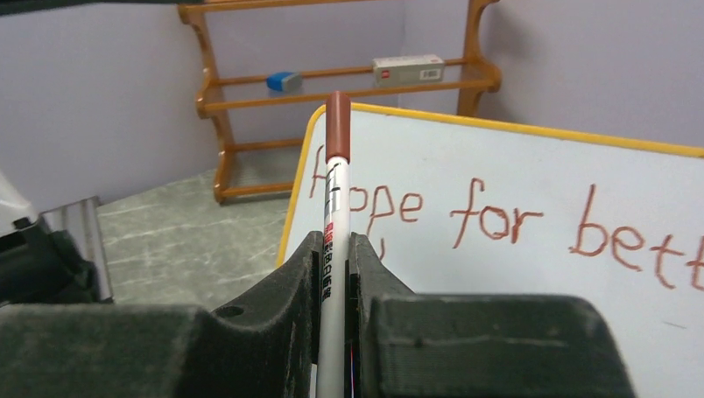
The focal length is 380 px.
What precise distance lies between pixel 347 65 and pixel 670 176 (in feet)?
2.31

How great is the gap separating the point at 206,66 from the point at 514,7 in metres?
0.54

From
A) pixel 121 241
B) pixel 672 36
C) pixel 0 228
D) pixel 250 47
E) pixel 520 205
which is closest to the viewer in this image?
pixel 520 205

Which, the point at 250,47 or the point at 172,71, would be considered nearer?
the point at 172,71

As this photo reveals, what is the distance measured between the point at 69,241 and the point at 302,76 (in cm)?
45.8

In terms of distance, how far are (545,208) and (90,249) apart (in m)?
0.60

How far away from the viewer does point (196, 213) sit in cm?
62.7

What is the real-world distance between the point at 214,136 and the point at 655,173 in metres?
0.69

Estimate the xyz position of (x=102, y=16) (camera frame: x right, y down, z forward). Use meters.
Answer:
(-0.376, -0.276, 0.568)

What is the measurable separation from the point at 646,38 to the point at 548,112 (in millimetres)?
176

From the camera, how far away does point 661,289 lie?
228mm

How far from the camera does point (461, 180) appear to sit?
11.00 inches

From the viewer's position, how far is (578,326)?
0.03 m

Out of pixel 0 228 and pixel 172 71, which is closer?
pixel 0 228

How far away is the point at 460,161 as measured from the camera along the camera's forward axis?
28.1cm

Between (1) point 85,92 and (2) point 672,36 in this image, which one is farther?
(1) point 85,92

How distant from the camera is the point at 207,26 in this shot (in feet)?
2.13

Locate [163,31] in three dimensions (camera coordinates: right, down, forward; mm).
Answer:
(-310, -275, 620)

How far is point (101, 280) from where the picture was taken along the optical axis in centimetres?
50.6

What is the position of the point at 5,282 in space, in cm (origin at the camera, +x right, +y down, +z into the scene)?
(-32.0, 7.7, 35.1)

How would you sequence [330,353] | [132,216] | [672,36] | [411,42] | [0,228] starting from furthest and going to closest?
[411,42], [132,216], [672,36], [0,228], [330,353]

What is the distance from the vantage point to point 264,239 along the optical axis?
566mm

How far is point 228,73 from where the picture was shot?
0.70 m
